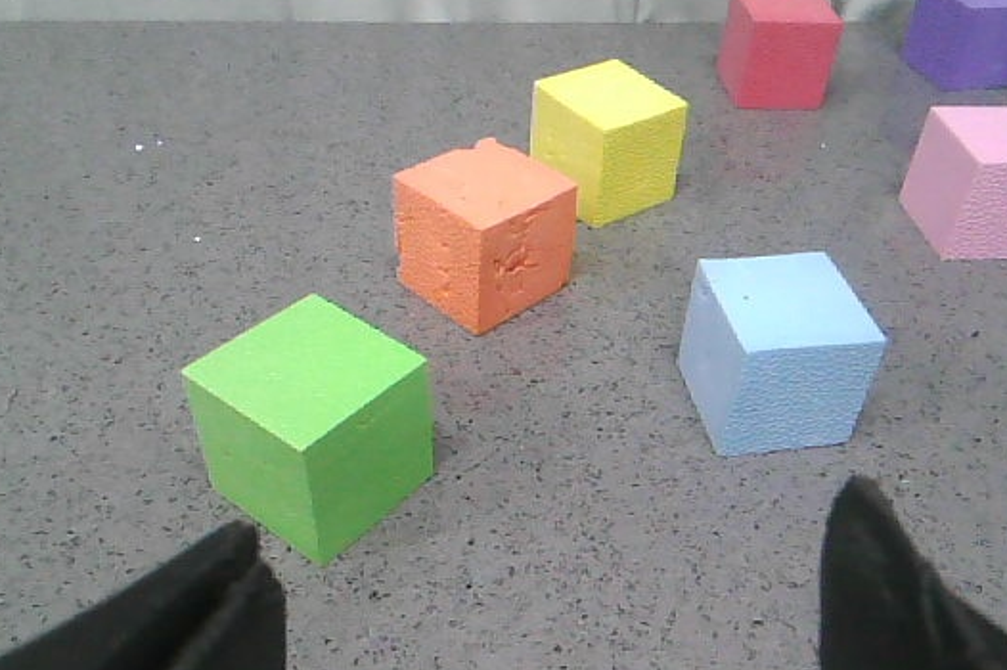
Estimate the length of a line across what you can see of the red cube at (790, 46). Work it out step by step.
True size ≈ 8.0 cm
Edges: (720, 46), (837, 46)
Apparent size = 837 - 720 = 117 px
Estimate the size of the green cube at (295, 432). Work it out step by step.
True size ≈ 9.0 cm
Edges: (222, 493), (403, 345)
Apparent size = sqrt((403 - 222)^2 + (493 - 345)^2) = 234 px
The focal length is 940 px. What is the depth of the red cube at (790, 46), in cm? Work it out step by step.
Depth = focal length * true size / apparent size = 940 * 8.0 / 117 = 64.3 cm
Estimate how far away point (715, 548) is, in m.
0.361
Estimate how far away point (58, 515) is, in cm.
35.1
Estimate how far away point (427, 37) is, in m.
0.688
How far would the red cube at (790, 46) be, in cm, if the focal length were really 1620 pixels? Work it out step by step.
Depth = focal length * true size / apparent size = 1620 * 8.0 / 117 = 110.8 cm
